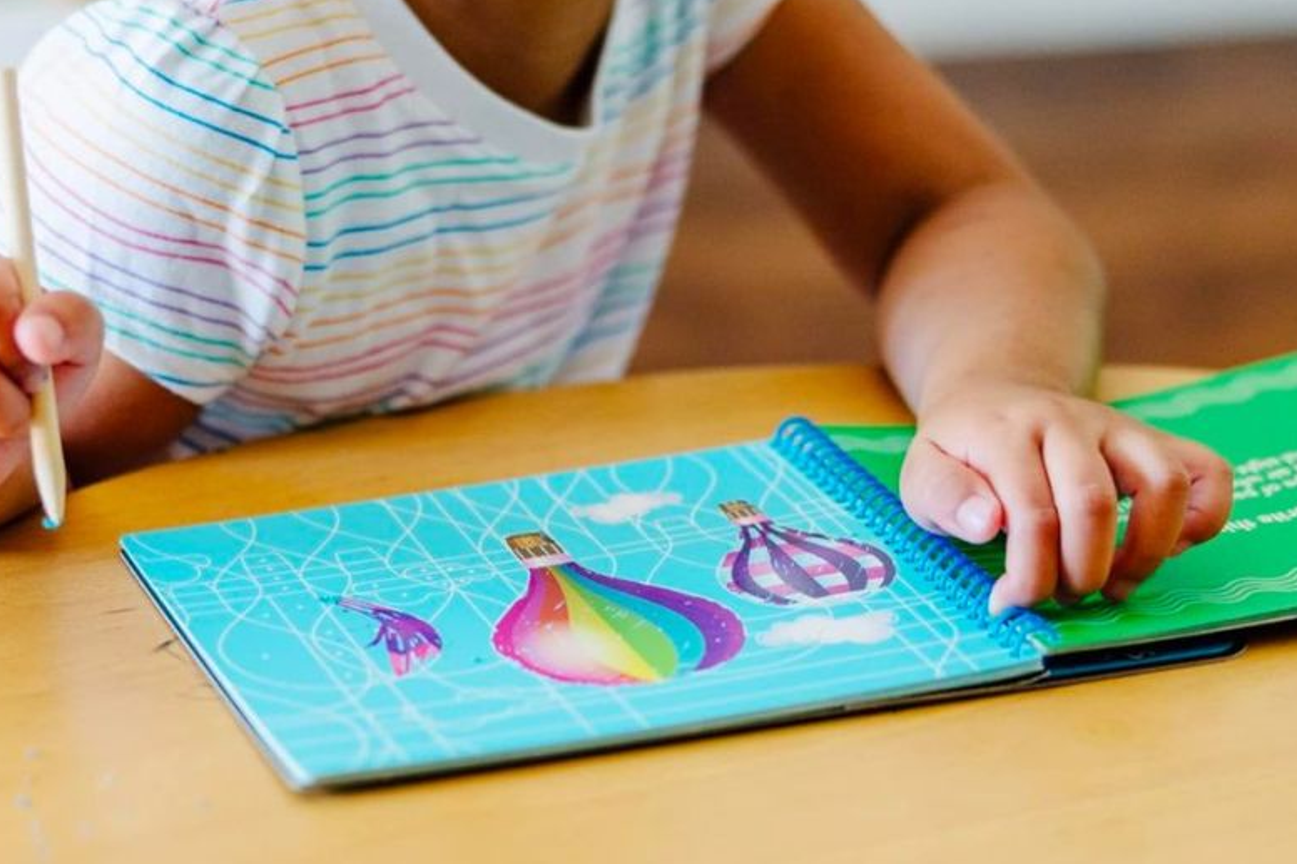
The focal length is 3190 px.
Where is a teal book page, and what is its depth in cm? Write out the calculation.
Pixel: (560, 614)
Edge pixels: (178, 629), (1027, 642)
Apparent size = √((1027 − 178)² + (642 − 629)²) = 849 px
True size ≈ 19.6 cm
Depth = focal length × true size ÷ apparent size = 3190 × 19.6 ÷ 849 = 73.6 cm
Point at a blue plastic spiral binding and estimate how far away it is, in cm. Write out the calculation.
Pixel: (903, 530)
Edge pixels: (779, 425), (1033, 640)
Apparent size = √((1033 − 779)² + (640 − 425)²) = 333 px
True size ≈ 8.2 cm
Depth = focal length × true size ÷ apparent size = 3190 × 8.2 ÷ 333 = 78.6 cm
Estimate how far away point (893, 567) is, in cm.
76.3
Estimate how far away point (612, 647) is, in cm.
71.7
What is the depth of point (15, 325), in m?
0.721
